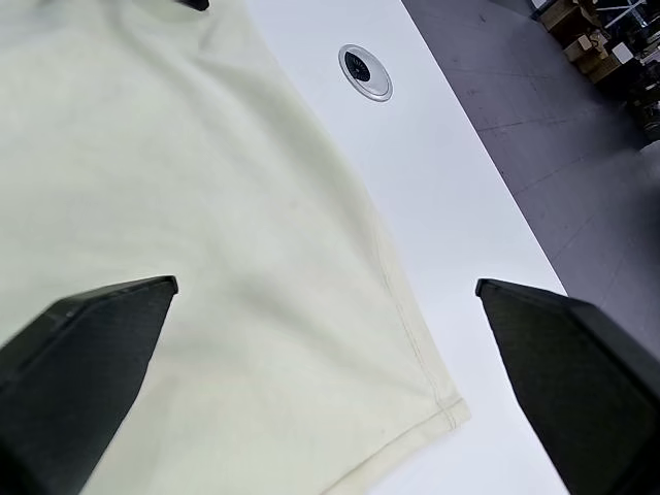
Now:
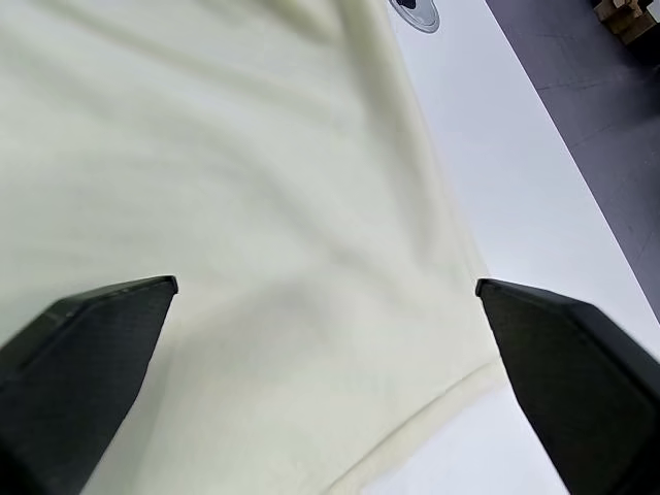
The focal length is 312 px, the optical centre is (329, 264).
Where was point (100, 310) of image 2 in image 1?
on the gripper
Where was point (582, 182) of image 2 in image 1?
[526, 229]
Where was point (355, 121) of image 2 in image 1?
[305, 188]
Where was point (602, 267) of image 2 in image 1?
hidden
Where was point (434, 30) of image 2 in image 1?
[388, 98]
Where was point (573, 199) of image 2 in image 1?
[516, 246]
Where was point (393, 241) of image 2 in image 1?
[336, 296]
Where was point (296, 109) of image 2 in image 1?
[250, 181]
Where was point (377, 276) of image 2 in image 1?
[319, 330]
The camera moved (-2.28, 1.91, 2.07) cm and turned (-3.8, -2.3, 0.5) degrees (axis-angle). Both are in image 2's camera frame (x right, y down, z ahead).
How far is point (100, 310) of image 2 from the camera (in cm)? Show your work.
Same point in image 1: it moves with the camera, so can't triangulate
Depth ~ 6.4 cm
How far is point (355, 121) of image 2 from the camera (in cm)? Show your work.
Same point in image 1: (305, 188)
Lens distortion: small
Corrected for the turn = (305, 188) rotated by (3.8, 2.3, -0.5) degrees = (316, 166)
Shift in y = 166 - 121 = 45 px
Pixels from centre = 166 - 264 = -98 px
Depth = (focal length * move down - pixels from centre * move ahead) / shift = (312 * 1.91 - (-98) * 2.07) / 45 = (595.92 - (-202.86)) / 45 = 798.78 / 45 = 17.8 cm
